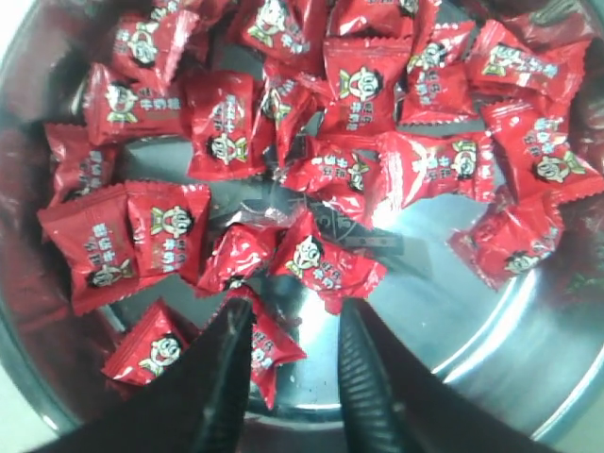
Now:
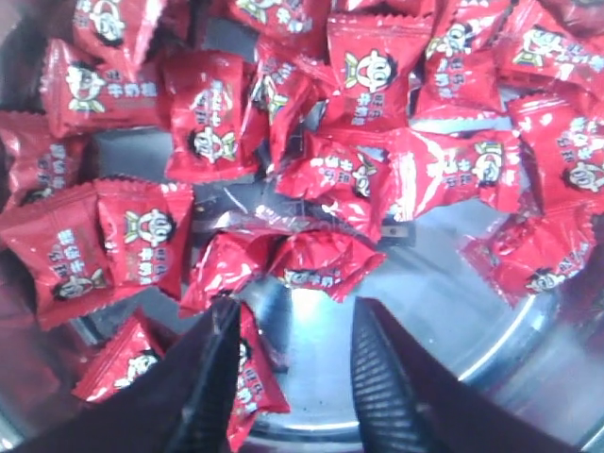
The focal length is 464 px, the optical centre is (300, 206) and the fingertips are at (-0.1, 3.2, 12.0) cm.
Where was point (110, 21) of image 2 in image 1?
[145, 47]
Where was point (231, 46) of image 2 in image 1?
[243, 67]
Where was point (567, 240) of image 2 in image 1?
[538, 225]
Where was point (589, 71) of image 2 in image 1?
[543, 77]
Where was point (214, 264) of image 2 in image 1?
[228, 252]
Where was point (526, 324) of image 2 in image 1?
[509, 305]
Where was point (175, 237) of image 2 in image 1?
[193, 230]
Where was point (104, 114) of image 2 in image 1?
[136, 124]
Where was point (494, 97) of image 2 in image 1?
[467, 103]
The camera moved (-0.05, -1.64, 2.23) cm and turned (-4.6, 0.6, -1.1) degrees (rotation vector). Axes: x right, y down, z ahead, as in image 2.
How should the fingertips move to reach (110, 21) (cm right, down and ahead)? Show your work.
In image 1: (145, 47)
Lens distortion: small
Corrected for the turn = (145, 47) rotated by (4.6, -0.6, 1.1) degrees = (138, 0)
Parallax in x = 138 - 110 = 28 px
Pixels from centre = 138 - 300 = -162 px
Depth = (focal length * move right - pixels from centre * move ahead) / parallax = (464 * (-0.05) - (-162) * 2.23) / 28 = (-23.2 - (-361.26)) / 28 = 338.06 / 28 = 12.1 cm
Right of the camera = (x - centre x) * depth / focal length = (110 - 300) * 12.1 / 464 = -5.0 cm
Down from the camera = (y - centre y) * depth / focal length = (21 - 206) * 12.1 / 464 = -4.8 cm
From the fingertips = (right, down, depth) - fingertips = (-5.0, -4.8, 12.1) - (-0.1, 3.2, 12.0) = (-4.9, -8.0, 0.1) cm
Would the fingertips close on that exact spot? no
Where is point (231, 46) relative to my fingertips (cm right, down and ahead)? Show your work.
In image 1: (243, 67)
Lens distortion: small
Corrected for the turn = (243, 67) rotated by (4.6, -0.6, 1.1) degrees = (240, 24)
Parallax in y = 24 - 46 = -22 px
Pixels from centre = 24 - 206 = -182 px
Depth = (focal length * move down - pixels from centre * move ahead) / parallax = (464 * (-1.64) - (-182) * 2.23) / (-22) = (-760.96 - (-405.86)) / (-22) = -355.1 / (-22) = 16.1 cm
Right of the camera = (x - centre x) * depth / focal length = (231 - 300) * 16.1 / 464 = -2.4 cm
Down from the camera = (y - centre y) * depth / focal length = (46 - 206) * 16.1 / 464 = -5.6 cm
From the fingertips = (right, down, depth) - fingertips = (-2.4, -5.6, 16.1) - (-0.1, 3.2, 12.0) = (-2.3, -8.8, 4.1) cm
Would the fingertips close on that exact spot? no
